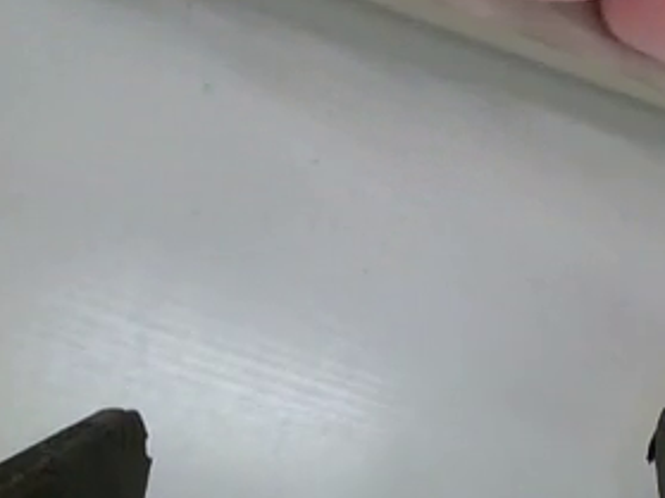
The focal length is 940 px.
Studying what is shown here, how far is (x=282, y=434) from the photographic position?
341mm

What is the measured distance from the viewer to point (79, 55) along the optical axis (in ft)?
1.04

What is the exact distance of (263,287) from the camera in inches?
13.52

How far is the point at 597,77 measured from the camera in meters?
0.36

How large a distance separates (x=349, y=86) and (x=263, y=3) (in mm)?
45

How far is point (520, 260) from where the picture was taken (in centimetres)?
41.2

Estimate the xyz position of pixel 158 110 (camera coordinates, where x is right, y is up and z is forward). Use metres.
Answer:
(-0.058, 0.046, 0.328)

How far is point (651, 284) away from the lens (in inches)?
18.07

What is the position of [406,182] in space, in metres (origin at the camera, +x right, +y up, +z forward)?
(0.031, 0.027, 0.381)

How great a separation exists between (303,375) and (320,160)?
0.267ft

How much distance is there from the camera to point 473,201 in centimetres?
40.0

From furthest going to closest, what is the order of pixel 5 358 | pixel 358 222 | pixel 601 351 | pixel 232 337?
1. pixel 601 351
2. pixel 358 222
3. pixel 232 337
4. pixel 5 358

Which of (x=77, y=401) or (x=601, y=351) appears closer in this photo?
(x=77, y=401)

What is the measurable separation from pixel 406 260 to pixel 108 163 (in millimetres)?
124

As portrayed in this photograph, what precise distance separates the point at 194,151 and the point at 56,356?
0.08m

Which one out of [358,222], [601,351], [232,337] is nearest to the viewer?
[232,337]

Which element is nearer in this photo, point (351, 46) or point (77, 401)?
point (77, 401)

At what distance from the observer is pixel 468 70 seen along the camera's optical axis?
0.40m

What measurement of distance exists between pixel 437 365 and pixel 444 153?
89mm

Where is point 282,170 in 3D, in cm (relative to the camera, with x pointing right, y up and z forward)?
(-1.8, 2.8, 35.1)

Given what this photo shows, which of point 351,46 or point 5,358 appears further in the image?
point 351,46

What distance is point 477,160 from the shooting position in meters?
0.40

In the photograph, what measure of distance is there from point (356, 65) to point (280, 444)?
14.9 centimetres
